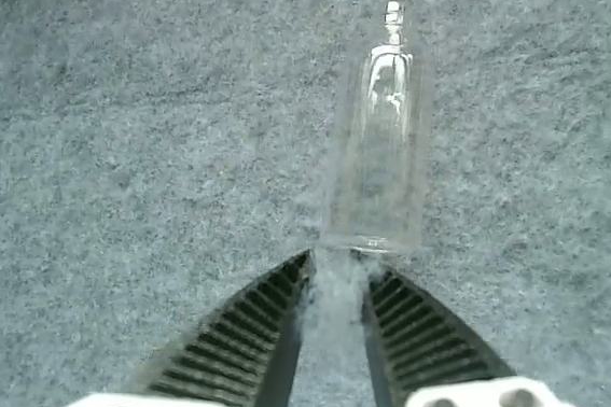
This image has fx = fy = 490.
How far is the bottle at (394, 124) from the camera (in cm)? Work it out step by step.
True size ≈ 4.6 cm
Edge pixels: (335, 118), (429, 129)
Size in the image = √((429 − 335)² + (129 − 118)²) = 95 px
Depth = focal length × true size ÷ size in the image = 490 × 4.6 ÷ 95 = 23.7 cm
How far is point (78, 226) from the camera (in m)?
0.25
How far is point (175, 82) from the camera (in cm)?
26.0
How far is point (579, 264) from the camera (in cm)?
20.0
